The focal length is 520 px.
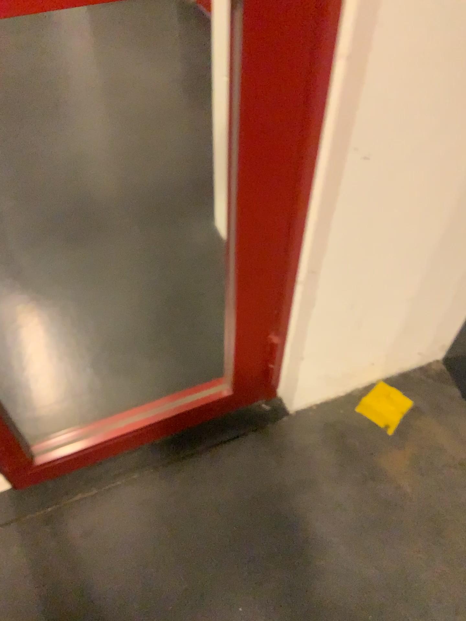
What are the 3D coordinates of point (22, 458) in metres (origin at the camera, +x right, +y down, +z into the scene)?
(-0.48, 0.35, 1.20)

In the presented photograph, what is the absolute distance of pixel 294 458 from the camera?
1288 millimetres

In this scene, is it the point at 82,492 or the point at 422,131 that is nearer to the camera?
the point at 422,131

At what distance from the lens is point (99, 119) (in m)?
2.27

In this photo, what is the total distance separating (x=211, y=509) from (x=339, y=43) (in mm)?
983

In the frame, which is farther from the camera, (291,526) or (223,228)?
(223,228)

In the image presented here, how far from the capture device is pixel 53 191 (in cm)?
195

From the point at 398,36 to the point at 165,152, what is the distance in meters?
1.57

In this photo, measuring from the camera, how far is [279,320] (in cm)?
112

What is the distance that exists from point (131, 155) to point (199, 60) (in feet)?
2.81

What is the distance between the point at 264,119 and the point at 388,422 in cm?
89

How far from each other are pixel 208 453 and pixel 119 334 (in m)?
0.45

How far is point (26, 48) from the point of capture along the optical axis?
2674 mm

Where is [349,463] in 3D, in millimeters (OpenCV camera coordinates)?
(287, 390, 1279)

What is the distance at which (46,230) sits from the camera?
5.96 ft

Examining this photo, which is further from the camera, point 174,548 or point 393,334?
point 393,334

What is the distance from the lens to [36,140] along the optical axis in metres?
2.16

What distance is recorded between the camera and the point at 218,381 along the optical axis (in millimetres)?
1311

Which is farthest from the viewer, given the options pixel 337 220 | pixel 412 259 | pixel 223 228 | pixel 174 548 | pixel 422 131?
pixel 223 228

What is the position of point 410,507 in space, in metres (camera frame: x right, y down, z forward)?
(0.42, 0.47, 1.22)

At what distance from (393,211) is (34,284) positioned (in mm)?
1180

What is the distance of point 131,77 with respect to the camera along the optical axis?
8.16ft

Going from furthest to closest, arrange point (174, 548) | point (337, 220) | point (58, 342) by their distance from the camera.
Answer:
point (58, 342) → point (174, 548) → point (337, 220)
